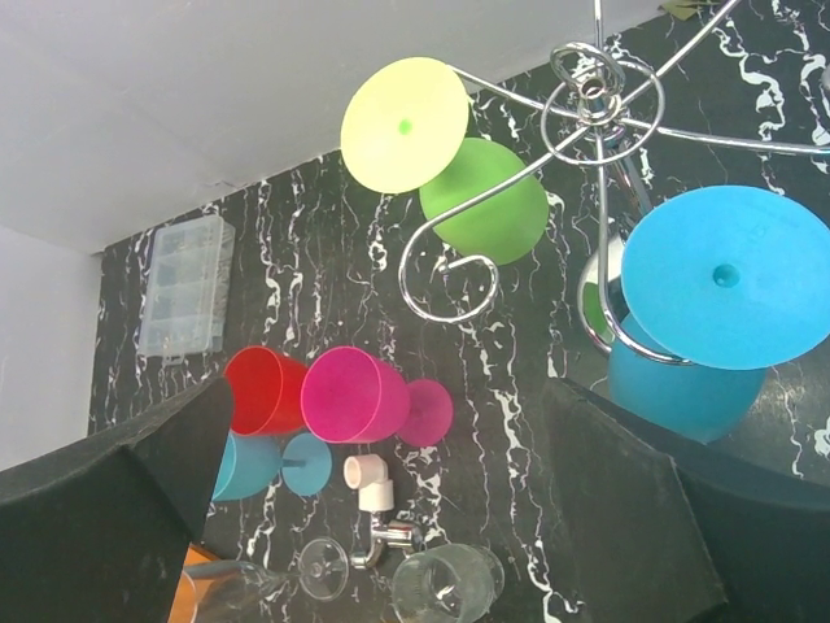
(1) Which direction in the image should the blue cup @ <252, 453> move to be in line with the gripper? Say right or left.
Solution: Right
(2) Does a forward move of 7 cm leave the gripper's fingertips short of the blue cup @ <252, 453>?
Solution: Yes
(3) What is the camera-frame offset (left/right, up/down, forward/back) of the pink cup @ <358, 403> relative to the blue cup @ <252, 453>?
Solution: 10.5 cm right; 5.2 cm up; 1.6 cm back
